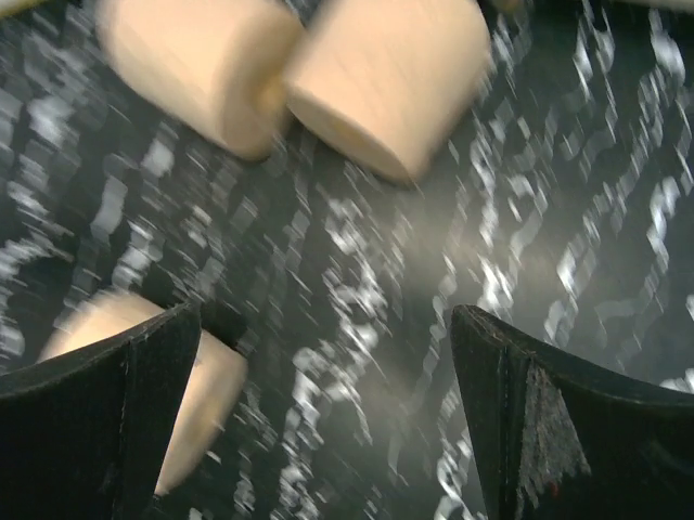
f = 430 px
[request] I'd like the distance from the camera to pixel 165,152.
[reply] The depth of pixel 165,152 is 392 mm.
[request] Please compare pixel 98,314 and pixel 628,496 and say which is nearer to the camera.
[reply] Comparing how far pixel 98,314 and pixel 628,496 are from the camera, the nearer is pixel 628,496.
[request] Along the viewing direction, how far away is pixel 18,37?
[reply] The camera sees pixel 18,37 at a depth of 416 mm.
[request] Estimate the camera's range to pixel 574,166.
[reply] The distance between the lens and pixel 574,166 is 341 mm.
[request] Estimate the camera's range to pixel 158,452.
[reply] The camera is separated from pixel 158,452 by 115 mm.
[request] Straight-line distance, pixel 98,314 to pixel 158,452?
[reply] In the real scene, pixel 98,314 and pixel 158,452 are separated by 242 mm, point to point.
[request] Calculate the distance from pixel 18,37 to pixel 574,166.
[reply] Going straight from pixel 18,37 to pixel 574,166 covers 531 mm.
